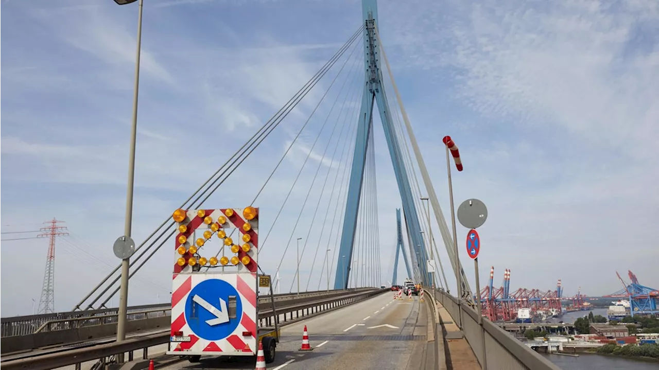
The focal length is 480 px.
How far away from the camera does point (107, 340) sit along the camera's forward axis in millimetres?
18547

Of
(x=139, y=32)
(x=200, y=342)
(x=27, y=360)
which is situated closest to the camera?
(x=27, y=360)

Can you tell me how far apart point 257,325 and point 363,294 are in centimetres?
5319

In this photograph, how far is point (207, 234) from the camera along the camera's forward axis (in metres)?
11.1

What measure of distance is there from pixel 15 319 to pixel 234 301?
10332 mm

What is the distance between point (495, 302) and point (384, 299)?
18.1m

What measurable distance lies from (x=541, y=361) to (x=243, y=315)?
7.83 m

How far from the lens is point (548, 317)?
34875mm

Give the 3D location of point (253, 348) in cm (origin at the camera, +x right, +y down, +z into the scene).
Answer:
(-169, 362, 1065)

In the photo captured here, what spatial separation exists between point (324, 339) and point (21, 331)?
34.6ft

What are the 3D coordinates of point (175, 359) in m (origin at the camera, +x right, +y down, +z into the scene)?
(-4.12, 4.68, 12.82)

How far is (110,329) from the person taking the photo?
20.0 meters

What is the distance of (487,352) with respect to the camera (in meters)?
8.43

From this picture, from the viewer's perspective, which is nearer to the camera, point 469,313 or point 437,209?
point 469,313

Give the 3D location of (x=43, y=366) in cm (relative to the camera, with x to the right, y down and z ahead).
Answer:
(-485, 308, 813)

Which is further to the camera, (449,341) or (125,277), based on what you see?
(449,341)

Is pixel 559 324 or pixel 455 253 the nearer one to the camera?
pixel 455 253

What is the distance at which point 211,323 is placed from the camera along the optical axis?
10781 millimetres

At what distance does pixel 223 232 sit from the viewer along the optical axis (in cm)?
1105

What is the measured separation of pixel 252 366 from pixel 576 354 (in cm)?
1055

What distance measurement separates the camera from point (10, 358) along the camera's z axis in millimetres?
13500

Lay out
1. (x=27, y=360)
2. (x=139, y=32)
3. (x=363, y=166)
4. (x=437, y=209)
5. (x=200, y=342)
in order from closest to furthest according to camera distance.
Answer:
(x=27, y=360)
(x=200, y=342)
(x=139, y=32)
(x=437, y=209)
(x=363, y=166)

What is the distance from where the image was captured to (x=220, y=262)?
434 inches
